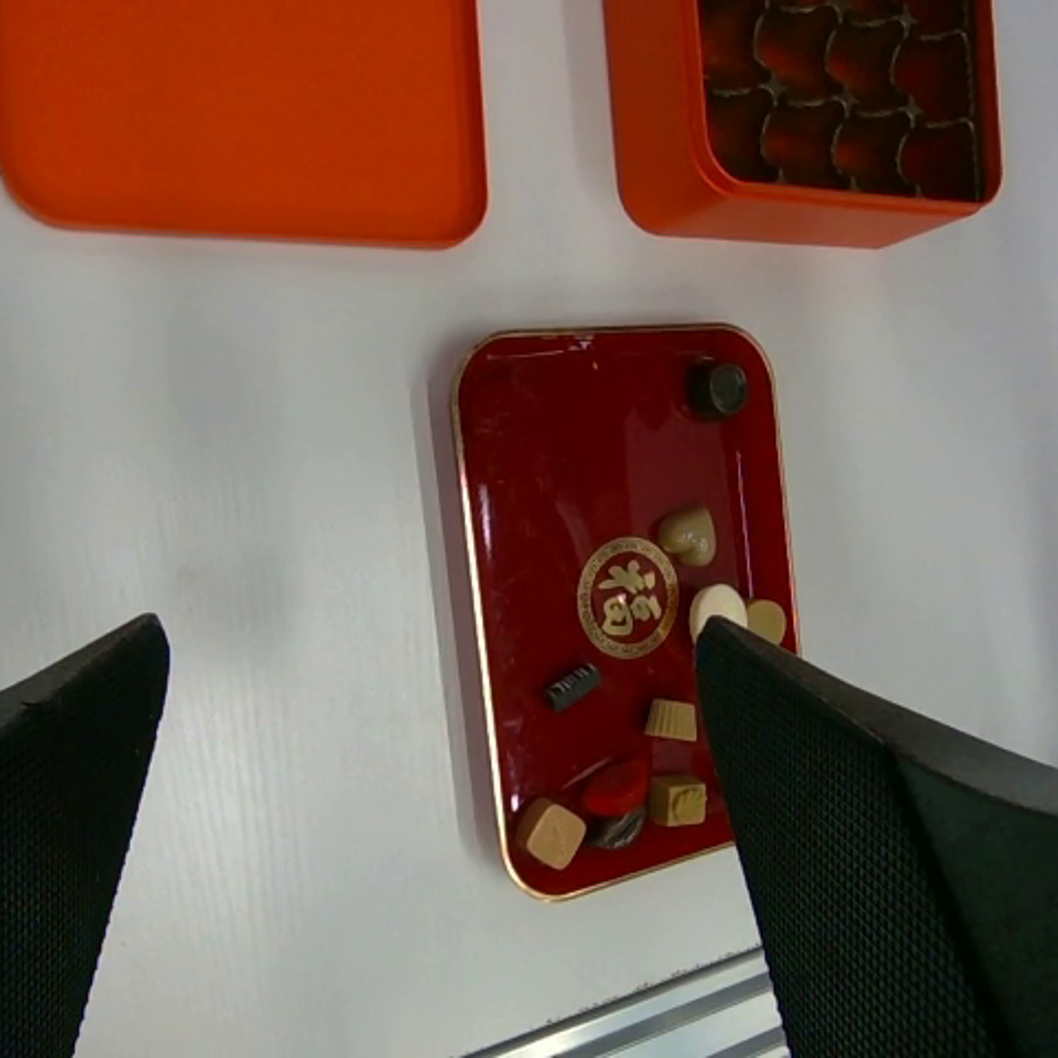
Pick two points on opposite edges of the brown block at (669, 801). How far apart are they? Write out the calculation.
Real span ≈ 2.5 cm
Edge pixels: (649, 801), (704, 801)
Apparent span = 704 - 649 = 55 px
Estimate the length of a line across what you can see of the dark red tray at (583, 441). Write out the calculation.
Real span ≈ 23.9 cm
Edge pixels: (606, 330), (662, 865)
Apparent span = sqrt((662 - 606)^2 + (865 - 330)^2) = 538 px
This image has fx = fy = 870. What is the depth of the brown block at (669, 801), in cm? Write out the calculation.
Depth = focal length * real span / apparent span = 870 * 2.5 / 55 = 39.5 cm
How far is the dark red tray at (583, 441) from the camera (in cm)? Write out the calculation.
Depth = focal length * real span / apparent span = 870 * 23.9 / 538 = 38.6 cm
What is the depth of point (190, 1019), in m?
0.322
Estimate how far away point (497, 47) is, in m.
0.374
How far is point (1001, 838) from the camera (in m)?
0.069
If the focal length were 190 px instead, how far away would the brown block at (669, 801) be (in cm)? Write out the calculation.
Depth = focal length * real span / apparent span = 190 * 2.5 / 55 = 8.6 cm
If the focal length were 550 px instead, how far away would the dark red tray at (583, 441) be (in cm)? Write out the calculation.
Depth = focal length * real span / apparent span = 550 * 23.9 / 538 = 24.4 cm
